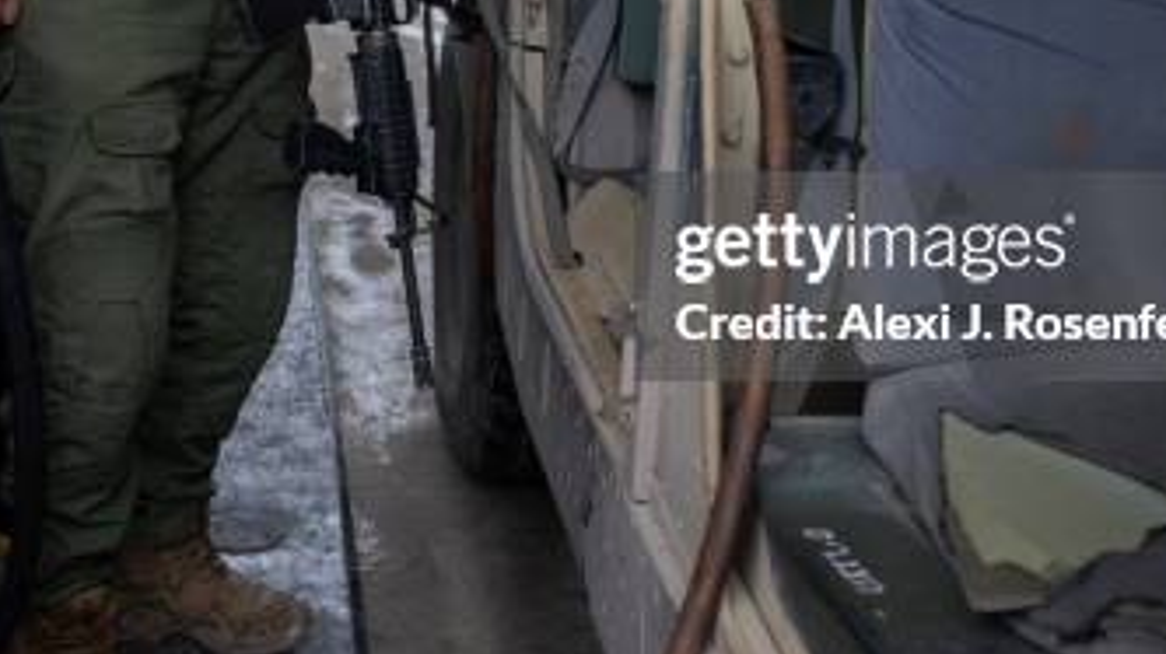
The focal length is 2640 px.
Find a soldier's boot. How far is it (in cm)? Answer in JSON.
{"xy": [204, 603], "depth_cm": 328.9}
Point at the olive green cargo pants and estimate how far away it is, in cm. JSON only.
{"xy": [145, 229], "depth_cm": 302.6}
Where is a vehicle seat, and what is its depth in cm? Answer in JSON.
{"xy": [1101, 85], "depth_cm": 247.0}
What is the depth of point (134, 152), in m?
3.003
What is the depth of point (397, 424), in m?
4.039
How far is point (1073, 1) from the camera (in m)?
2.484
